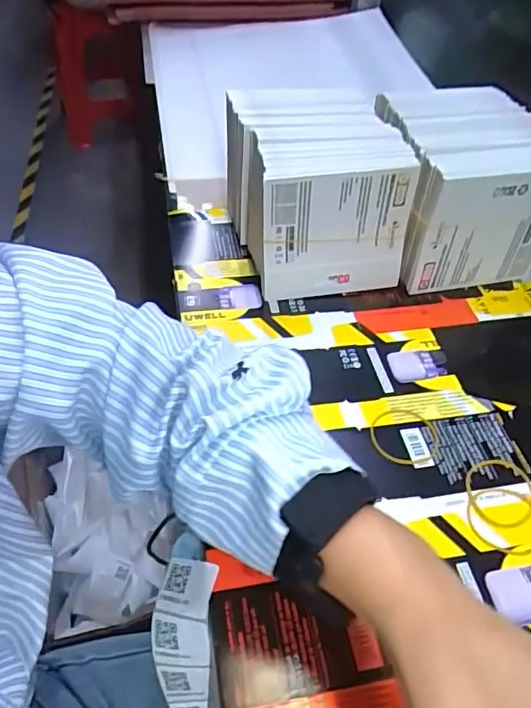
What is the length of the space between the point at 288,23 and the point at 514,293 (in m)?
0.713

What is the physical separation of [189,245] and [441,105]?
0.262 metres

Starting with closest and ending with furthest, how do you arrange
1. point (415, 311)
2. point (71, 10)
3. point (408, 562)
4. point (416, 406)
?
point (408, 562)
point (416, 406)
point (415, 311)
point (71, 10)

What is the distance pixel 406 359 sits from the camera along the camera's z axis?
0.427 m

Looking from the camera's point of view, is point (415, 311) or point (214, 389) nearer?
point (214, 389)

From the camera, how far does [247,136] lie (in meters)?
0.435

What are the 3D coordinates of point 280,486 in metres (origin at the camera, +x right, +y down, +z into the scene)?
(0.006, 0.055, 0.221)

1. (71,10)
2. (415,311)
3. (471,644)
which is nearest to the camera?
(471,644)

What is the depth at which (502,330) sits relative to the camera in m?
0.452

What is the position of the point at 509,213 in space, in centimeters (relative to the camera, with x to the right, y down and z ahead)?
(19.7, -11.3, 43.3)

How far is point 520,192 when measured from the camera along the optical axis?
420 millimetres

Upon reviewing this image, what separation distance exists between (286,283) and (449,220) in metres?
0.140

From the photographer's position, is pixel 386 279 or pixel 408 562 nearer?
pixel 408 562

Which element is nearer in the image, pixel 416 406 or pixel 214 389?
pixel 214 389

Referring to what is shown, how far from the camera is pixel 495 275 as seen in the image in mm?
485

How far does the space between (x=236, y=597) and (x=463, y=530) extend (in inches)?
5.74

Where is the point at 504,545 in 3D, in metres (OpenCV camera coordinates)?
(0.147, 0.117, 0.328)

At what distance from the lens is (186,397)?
0.781 feet

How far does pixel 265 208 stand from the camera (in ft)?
1.334

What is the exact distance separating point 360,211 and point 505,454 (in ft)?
0.690

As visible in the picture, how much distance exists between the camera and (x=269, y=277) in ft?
1.487

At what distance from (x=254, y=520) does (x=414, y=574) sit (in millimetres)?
67

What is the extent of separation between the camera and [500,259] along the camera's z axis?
471mm
